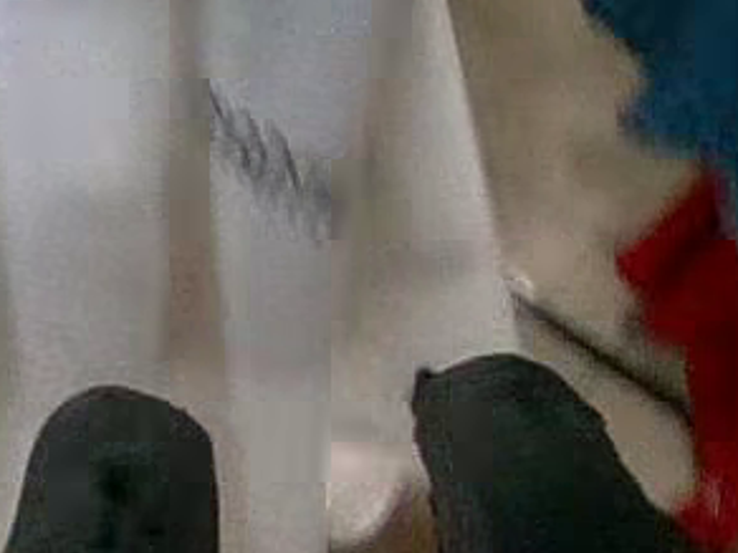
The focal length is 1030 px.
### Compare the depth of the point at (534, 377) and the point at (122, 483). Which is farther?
the point at (534, 377)

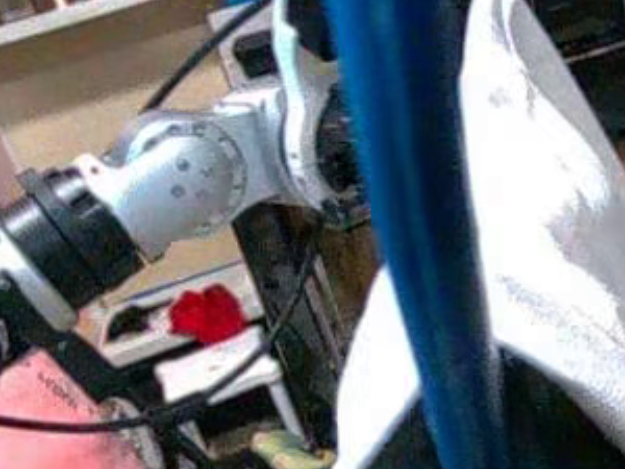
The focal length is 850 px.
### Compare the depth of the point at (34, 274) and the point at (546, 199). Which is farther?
the point at (34, 274)

